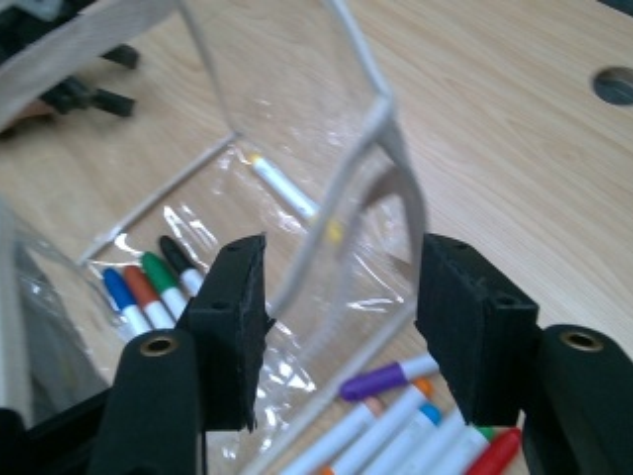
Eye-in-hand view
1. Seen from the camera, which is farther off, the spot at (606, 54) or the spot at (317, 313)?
The spot at (606, 54).
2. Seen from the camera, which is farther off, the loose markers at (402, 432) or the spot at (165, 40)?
The spot at (165, 40).
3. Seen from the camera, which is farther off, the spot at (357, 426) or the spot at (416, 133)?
The spot at (416, 133).
